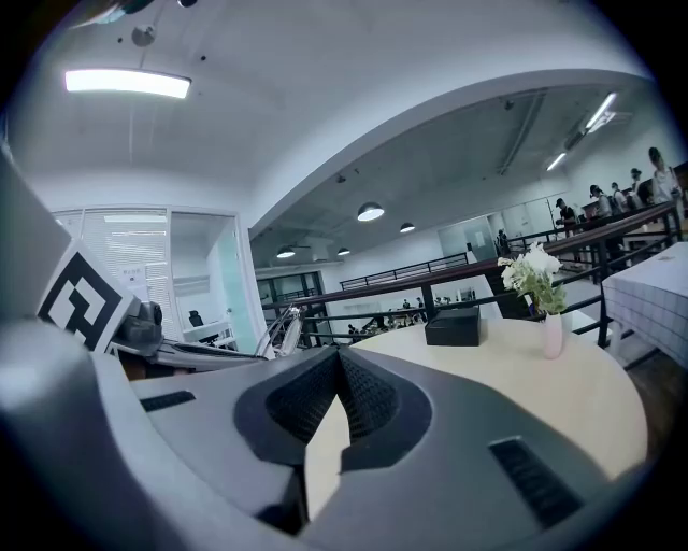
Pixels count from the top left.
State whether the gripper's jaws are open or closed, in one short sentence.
The gripper is closed, with its fingertips touching.
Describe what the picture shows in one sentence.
A fisheye view over a gripper shows a round pale table with a black box and a vase of white flowers, beside a railing in a large indoor space with people in the background.
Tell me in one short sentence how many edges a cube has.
A cube has twelve edges.
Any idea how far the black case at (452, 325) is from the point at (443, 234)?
It comes to 5.7 m.
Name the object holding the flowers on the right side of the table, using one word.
Vase
